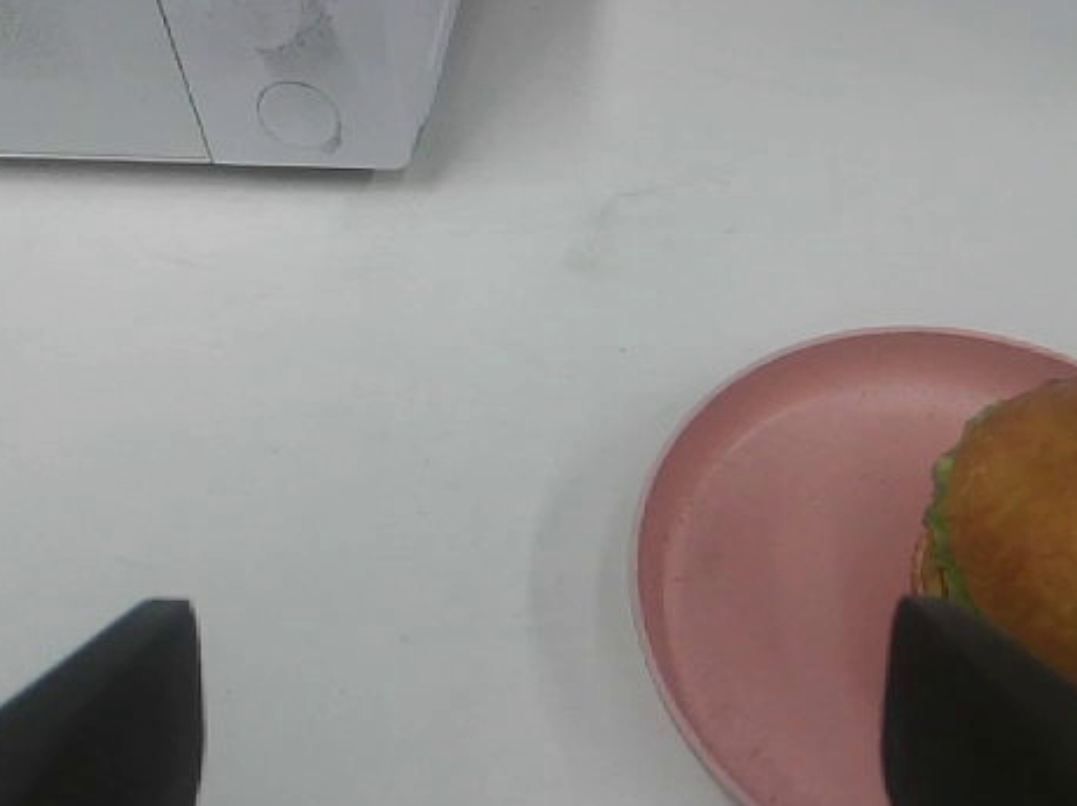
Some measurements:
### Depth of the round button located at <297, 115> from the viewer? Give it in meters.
Maybe 0.510 m.

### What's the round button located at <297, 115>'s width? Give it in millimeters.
About 36 mm.

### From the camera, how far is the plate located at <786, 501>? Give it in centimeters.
Around 41.3 cm.

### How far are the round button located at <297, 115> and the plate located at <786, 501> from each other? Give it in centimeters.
Roughly 26.8 cm in a straight line.

